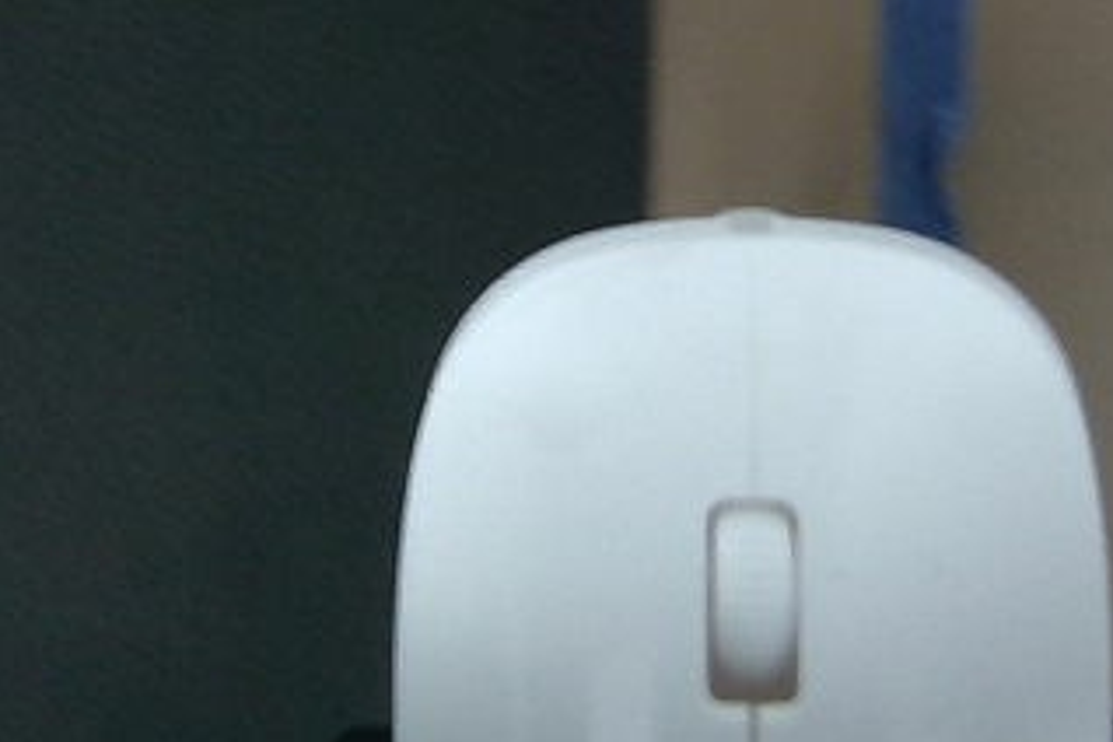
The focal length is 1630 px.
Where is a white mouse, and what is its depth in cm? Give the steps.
Position in the image: (754, 694)
Edges: (397, 635), (1107, 635)
Size in pixels = 1107 - 397 = 710 px
Real size ≈ 5.8 cm
Depth = focal length × real size / size in pixels = 1630 × 5.8 / 710 = 13.3 cm
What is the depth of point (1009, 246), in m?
0.189
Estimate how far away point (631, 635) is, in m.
0.132
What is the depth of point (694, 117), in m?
0.187
